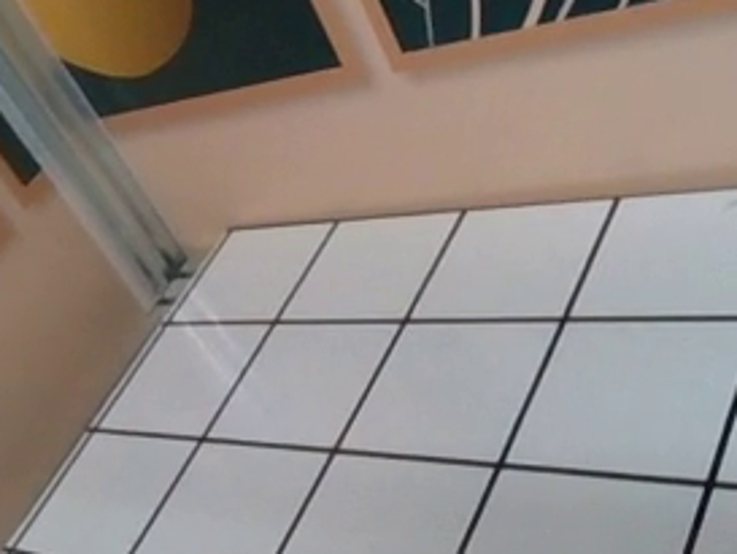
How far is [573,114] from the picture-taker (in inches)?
24.86

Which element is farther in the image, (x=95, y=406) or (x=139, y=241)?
(x=139, y=241)

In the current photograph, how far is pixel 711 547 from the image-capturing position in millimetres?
445

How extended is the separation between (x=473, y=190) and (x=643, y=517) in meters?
0.284

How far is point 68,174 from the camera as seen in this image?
795mm

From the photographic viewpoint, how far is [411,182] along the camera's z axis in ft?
2.342

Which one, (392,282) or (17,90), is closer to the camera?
(392,282)

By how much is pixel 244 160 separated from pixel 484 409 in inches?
11.48

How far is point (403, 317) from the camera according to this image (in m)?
0.647

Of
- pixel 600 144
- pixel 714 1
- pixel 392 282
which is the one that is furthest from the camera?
pixel 392 282

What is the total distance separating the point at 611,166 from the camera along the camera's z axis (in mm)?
645

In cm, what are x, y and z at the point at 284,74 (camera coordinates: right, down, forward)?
(-5.5, -12.5, 69.4)

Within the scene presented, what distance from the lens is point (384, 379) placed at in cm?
61.2

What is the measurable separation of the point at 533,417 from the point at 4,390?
395 mm

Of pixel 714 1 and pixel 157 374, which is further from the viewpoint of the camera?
pixel 157 374

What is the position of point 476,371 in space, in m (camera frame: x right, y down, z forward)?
(0.057, 0.052, 0.585)

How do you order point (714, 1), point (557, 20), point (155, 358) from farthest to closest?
point (155, 358), point (557, 20), point (714, 1)

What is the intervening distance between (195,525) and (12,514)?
158 millimetres

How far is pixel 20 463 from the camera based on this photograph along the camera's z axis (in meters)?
0.740

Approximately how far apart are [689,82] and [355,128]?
0.207 meters

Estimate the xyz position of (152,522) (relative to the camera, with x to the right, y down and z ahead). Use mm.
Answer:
(-125, 142, 599)

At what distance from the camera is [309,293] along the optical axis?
2.327 ft

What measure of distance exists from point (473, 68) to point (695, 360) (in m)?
0.214
